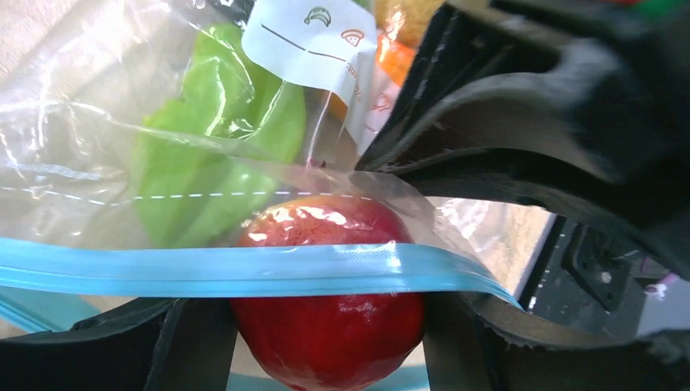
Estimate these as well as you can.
**Question:** If I'm looking through this camera, how far away is point (481,288), in centimetres? Number only.
**Answer:** 9.1

**Question:** Relative to the camera, is point (411,87) farther off than point (614,314)? Write 1 for yes and 0 for no.
**Answer:** 0

**Question:** Using depth, how far is point (669,294) from point (481,288), in centimetres? Number only.
**Answer:** 38.7

**Question:** What's the camera depth reading for point (3,166), in centimetres? Number only.
**Answer:** 14.1

**Question:** What depth does the camera see point (506,220) at, in centimetres? Number only.
**Answer:** 26.6

**Question:** Please tell me the depth of point (668,290) as seen from the camera. Answer in centimetres. Number only.
**Answer:** 34.1

**Question:** What's the depth of point (669,294) in this frame, in centimetres? Number only.
**Answer:** 34.2

